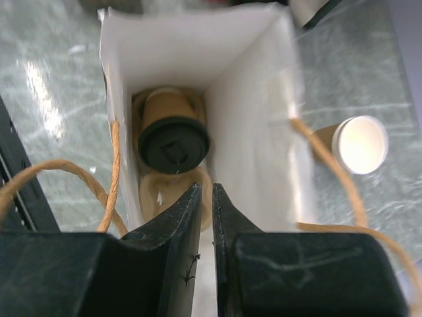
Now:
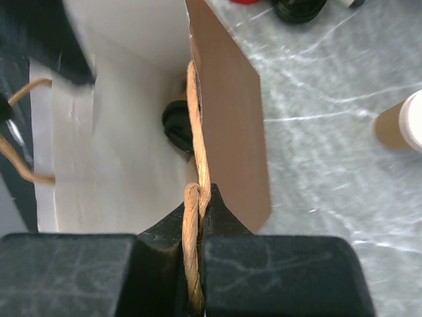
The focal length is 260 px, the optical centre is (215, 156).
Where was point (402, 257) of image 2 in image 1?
hidden
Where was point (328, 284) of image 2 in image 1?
on the gripper
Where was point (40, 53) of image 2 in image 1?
moved
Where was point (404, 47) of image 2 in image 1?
[341, 74]
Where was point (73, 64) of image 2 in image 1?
moved
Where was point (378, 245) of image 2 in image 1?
hidden
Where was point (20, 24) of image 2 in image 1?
moved
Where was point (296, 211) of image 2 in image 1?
hidden
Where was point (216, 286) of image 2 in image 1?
on the gripper
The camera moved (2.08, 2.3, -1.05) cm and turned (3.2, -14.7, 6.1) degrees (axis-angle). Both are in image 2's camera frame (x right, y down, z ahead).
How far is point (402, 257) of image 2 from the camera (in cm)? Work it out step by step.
Match in image 1: hidden, so can't triangulate
Depth by eye ≈ 42.7 cm
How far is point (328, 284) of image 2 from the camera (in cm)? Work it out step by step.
Match in image 1: it moves with the camera, so can't triangulate
Depth by eye ≈ 3.0 cm
